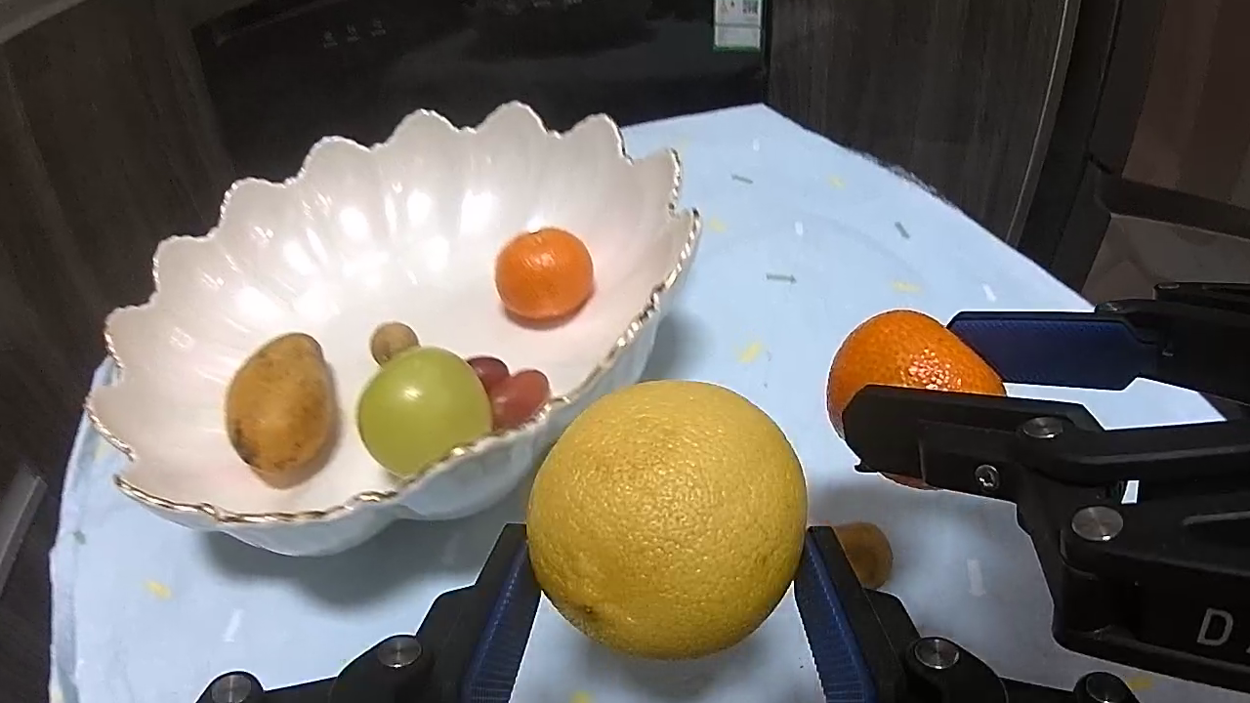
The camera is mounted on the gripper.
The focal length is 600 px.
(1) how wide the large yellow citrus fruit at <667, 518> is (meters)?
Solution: Probably around 0.049 meters.
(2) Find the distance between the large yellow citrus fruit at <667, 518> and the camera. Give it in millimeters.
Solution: Approximately 92 millimeters.
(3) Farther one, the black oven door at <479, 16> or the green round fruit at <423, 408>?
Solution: The black oven door is further.
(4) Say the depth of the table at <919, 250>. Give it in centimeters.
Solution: Its depth is about 31.6 centimeters.
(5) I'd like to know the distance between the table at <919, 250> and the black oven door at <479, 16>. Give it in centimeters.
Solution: I get 42.1 centimeters.
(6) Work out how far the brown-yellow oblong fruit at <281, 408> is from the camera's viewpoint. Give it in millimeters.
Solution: About 190 millimeters.
